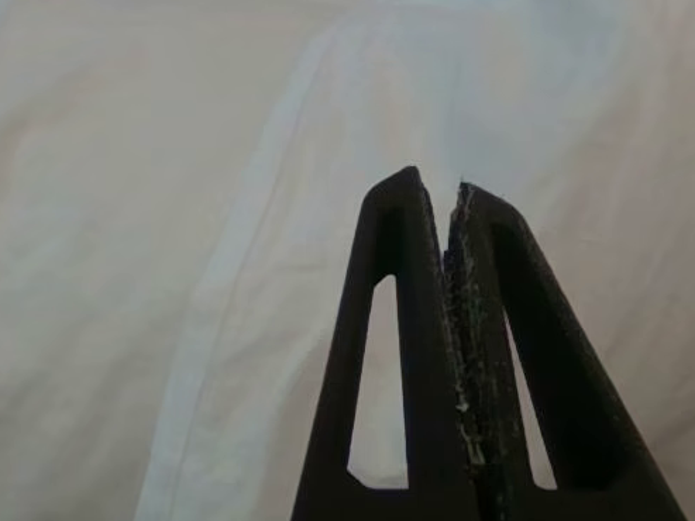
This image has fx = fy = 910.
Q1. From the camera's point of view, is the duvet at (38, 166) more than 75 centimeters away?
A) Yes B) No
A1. B) No

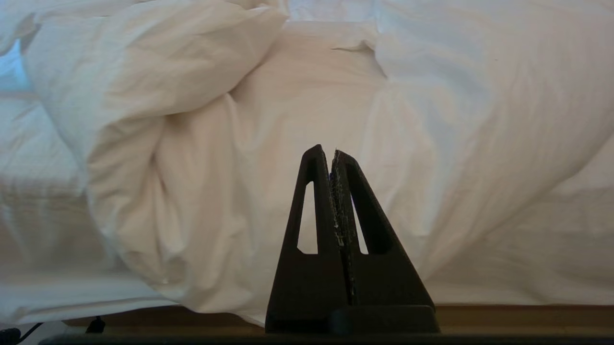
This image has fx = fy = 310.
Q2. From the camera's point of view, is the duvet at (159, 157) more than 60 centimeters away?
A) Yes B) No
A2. B) No

